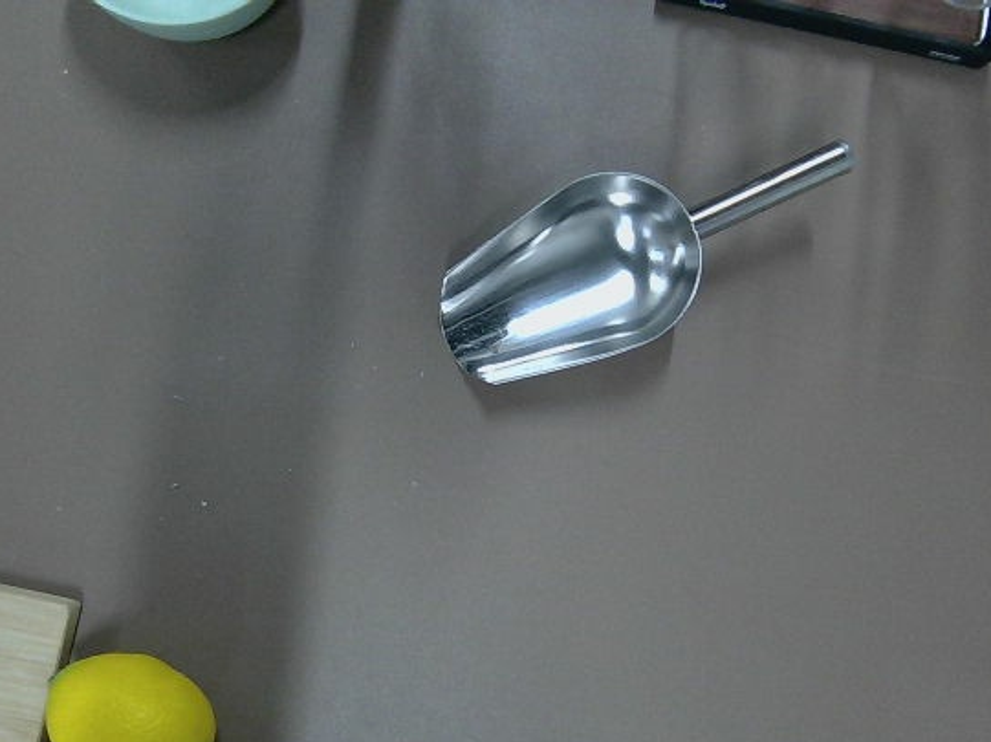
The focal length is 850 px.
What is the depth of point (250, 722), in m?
0.476
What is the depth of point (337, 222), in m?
0.495
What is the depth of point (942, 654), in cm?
50.5
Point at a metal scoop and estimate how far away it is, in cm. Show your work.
Pixel: (594, 273)
Endpoints: (600, 174), (688, 307)
Size in the image = sqrt((688 - 600)**2 + (307 - 174)**2) = 159 px
Physical size ~ 8.8 cm
Distance from the camera = focal length * physical size / size in the image = 850 * 8.8 / 159 = 47.0 cm
